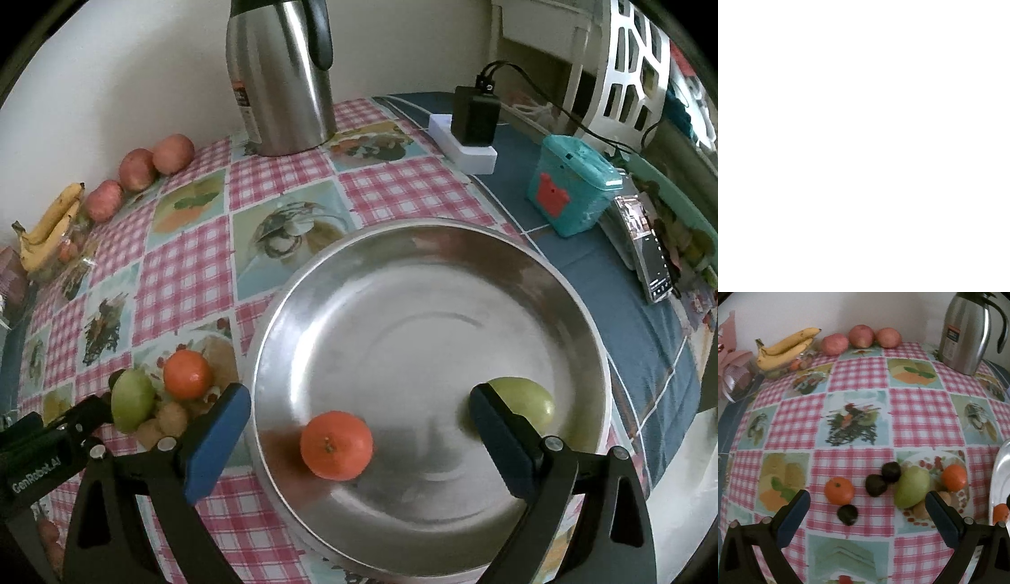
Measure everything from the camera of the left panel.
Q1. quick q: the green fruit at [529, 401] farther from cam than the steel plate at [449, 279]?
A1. no

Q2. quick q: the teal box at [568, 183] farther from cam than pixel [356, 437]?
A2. yes

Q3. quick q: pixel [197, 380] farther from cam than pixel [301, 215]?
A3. no

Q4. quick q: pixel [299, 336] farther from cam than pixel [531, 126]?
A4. no

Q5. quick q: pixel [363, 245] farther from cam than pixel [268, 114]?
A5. no

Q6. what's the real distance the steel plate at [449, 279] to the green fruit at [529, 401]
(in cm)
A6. 10.8 centimetres

